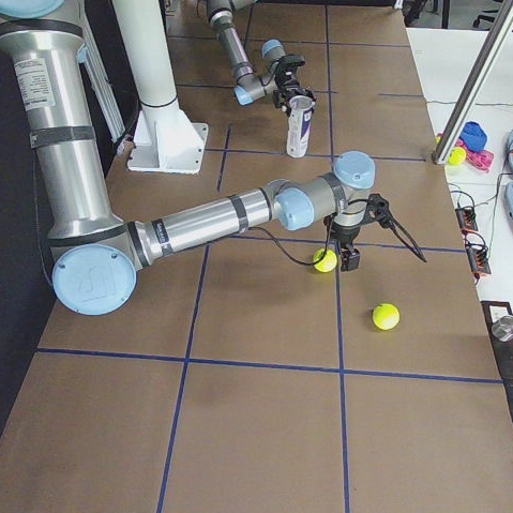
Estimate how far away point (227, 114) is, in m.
1.60
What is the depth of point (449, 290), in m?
1.14
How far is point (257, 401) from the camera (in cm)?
96.2
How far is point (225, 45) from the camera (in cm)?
152.7
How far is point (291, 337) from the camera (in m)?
1.06
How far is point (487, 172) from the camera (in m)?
1.57
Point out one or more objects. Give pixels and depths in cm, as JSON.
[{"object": "Wilson tennis ball can", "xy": [301, 106], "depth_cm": 134.5}, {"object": "blue cloth", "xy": [474, 137], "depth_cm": 164.8}, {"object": "small metal cup", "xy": [508, 328], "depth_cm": 108.1}, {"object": "aluminium frame post", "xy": [509, 17], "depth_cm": 102.0}, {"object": "pink cloth", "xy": [483, 160], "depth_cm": 157.7}]
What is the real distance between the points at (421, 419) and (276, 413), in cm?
34.3
